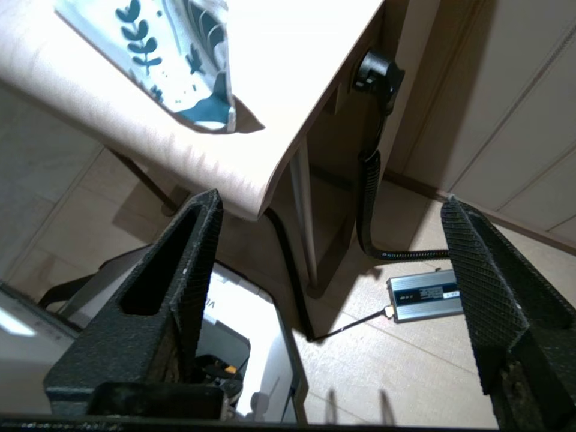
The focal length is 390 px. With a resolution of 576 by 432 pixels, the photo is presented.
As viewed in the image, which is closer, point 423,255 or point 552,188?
point 552,188

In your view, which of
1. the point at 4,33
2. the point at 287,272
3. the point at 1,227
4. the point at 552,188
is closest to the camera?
the point at 4,33

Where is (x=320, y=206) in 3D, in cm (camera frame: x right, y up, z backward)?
(9.0, 2.6, -106.8)

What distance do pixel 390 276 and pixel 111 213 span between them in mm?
778

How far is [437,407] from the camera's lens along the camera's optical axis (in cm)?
86.2

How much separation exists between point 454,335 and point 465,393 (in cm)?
12.8

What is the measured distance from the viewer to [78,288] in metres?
0.805

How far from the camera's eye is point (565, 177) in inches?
26.93

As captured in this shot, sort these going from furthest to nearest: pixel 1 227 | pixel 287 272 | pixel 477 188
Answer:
1. pixel 1 227
2. pixel 287 272
3. pixel 477 188

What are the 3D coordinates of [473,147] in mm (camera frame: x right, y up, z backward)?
(355, 130, -727)

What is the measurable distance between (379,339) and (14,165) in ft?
3.838

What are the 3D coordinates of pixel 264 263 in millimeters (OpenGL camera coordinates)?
(-59, -123, -1017)

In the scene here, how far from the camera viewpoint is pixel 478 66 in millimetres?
551

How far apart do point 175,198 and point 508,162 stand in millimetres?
819

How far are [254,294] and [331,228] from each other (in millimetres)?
370

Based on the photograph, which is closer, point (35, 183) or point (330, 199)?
point (330, 199)

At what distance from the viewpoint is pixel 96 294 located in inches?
30.30

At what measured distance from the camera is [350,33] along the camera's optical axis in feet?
0.947

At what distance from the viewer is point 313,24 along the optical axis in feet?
0.971

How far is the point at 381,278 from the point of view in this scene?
96.3cm

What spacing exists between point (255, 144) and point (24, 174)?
1188 mm

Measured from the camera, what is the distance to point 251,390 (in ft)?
2.265

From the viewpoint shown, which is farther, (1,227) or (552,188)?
(1,227)
